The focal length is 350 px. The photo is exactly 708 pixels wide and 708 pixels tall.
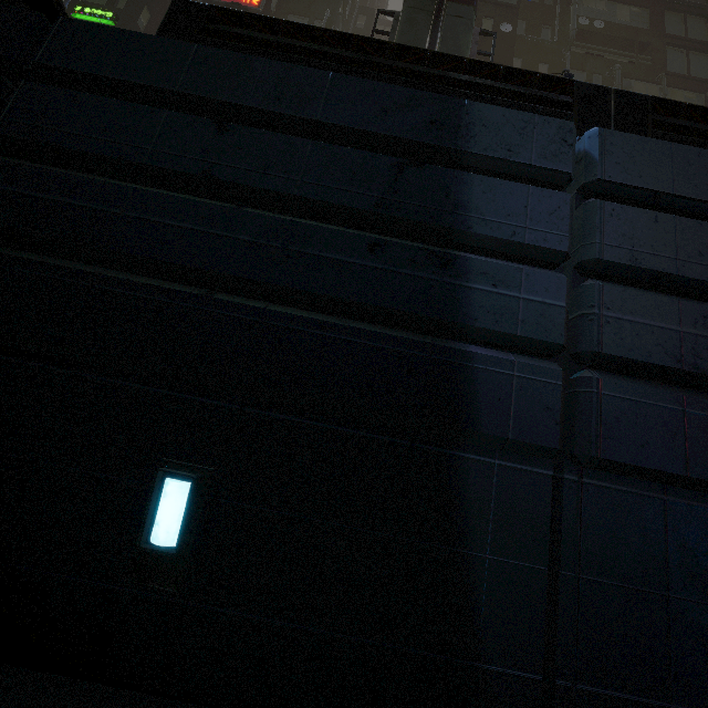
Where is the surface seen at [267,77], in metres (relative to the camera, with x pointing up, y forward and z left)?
(2.95, 3.79, 0.93)

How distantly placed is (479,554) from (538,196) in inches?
134

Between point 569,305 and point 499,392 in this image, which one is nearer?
point 499,392

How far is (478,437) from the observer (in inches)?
116

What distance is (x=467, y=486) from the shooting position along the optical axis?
119 inches

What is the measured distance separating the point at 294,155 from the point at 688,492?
4.77m

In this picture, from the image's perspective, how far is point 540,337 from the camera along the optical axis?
317 cm

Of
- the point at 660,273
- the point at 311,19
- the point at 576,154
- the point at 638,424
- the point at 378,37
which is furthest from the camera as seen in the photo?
the point at 378,37

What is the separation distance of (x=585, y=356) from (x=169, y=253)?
3.88 m

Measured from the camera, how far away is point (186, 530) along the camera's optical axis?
108 inches

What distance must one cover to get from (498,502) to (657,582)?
1.40 m

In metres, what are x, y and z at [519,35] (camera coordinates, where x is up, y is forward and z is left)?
(17.55, 19.53, -9.12)

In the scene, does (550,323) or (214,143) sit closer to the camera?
(550,323)

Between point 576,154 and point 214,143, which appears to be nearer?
point 214,143

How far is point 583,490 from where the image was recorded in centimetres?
305

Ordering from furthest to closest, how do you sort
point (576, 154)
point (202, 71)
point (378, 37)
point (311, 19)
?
point (378, 37), point (311, 19), point (576, 154), point (202, 71)

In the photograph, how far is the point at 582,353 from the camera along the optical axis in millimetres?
3227

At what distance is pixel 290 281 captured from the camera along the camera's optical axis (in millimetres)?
3188

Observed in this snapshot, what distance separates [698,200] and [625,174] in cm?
79

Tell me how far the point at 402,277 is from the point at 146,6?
82.7 ft

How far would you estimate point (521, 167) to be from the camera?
12.1ft

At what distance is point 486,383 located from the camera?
303 centimetres

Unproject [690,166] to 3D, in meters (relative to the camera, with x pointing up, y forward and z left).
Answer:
(1.99, 3.76, -3.58)
